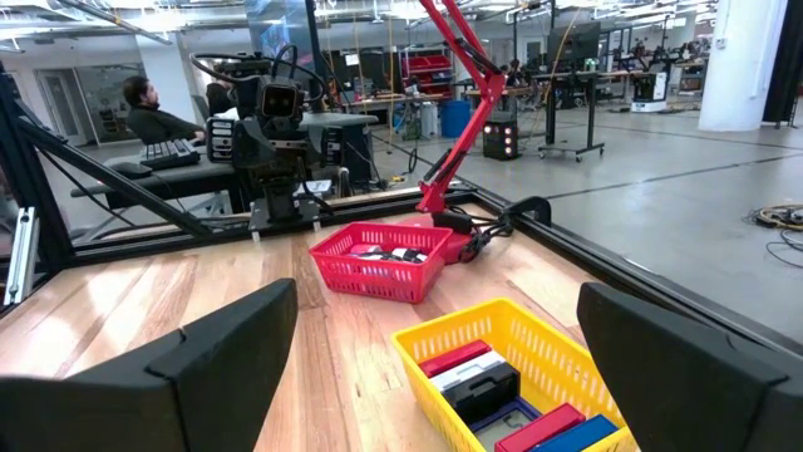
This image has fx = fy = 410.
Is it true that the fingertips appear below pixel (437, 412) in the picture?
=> no
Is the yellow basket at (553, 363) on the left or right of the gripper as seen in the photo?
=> right
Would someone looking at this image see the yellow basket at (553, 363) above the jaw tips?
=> no
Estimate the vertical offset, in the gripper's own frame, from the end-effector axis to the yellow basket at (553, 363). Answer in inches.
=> down 5.8
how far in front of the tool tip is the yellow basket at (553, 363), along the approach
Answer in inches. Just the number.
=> 6.1
